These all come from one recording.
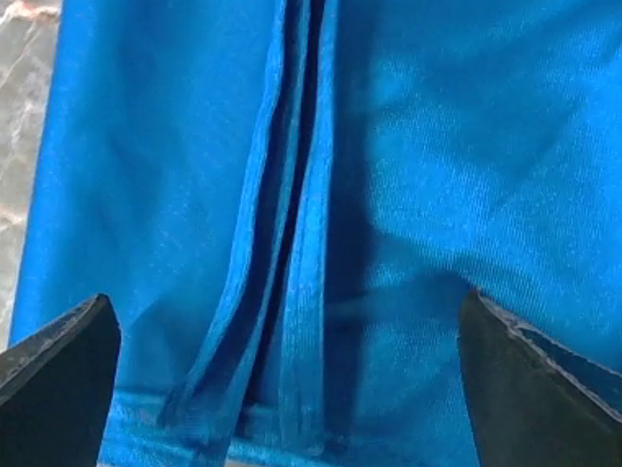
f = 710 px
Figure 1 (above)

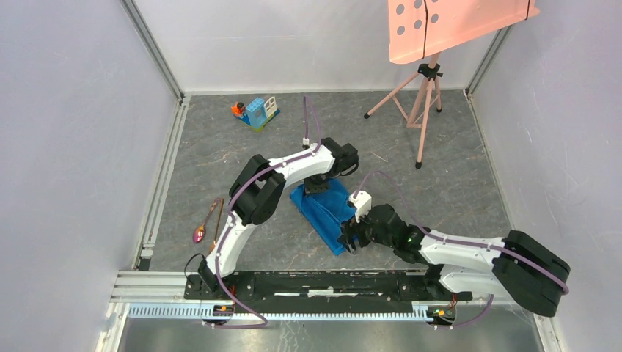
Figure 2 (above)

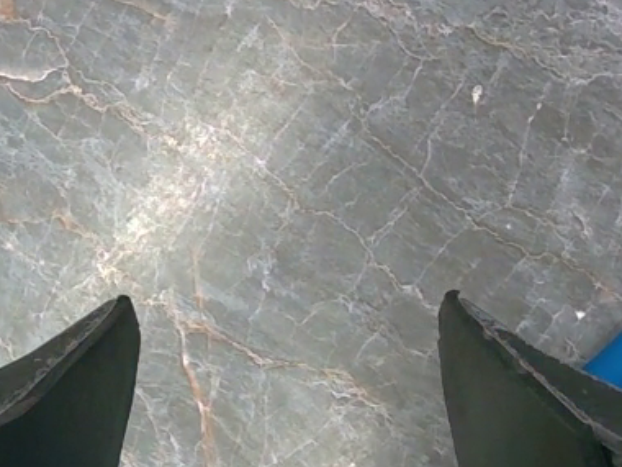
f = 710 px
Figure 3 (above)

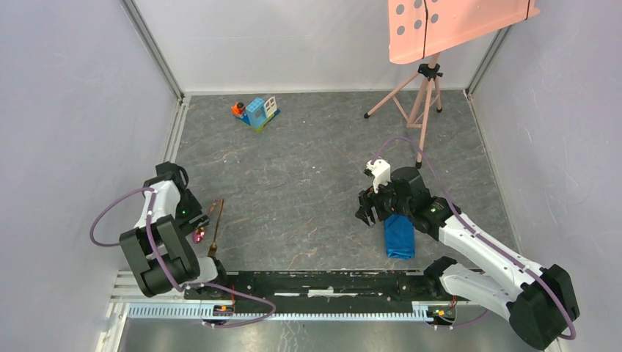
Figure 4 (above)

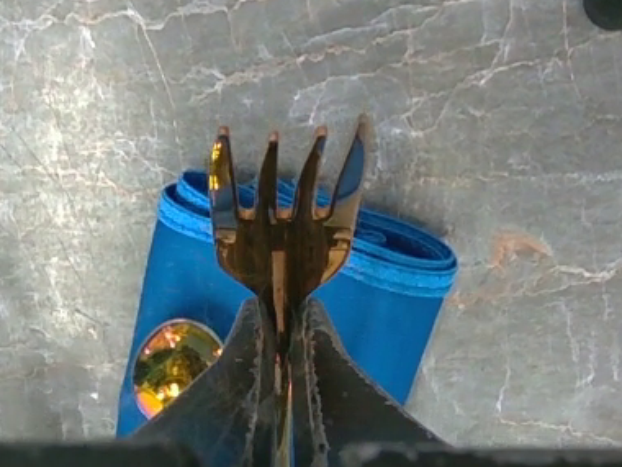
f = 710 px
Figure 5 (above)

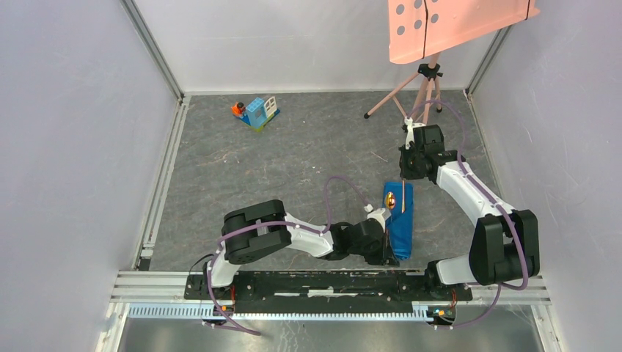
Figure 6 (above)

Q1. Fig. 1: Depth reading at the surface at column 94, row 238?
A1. 0.172 meters.

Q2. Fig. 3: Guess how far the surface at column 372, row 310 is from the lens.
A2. 0.246 meters.

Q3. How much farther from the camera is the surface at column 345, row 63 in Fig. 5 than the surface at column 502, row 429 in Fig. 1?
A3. 0.094 meters.

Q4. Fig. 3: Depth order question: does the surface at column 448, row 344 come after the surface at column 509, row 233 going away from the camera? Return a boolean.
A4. False

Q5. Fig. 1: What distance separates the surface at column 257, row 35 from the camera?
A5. 0.168 meters.

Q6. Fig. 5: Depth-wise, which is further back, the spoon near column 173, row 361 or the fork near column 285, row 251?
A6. The spoon.

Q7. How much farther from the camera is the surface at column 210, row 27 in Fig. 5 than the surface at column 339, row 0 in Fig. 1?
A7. 0.048 meters.

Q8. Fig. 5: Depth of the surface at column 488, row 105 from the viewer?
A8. 0.216 meters.

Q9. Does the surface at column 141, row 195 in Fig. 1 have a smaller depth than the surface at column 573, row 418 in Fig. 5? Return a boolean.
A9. True

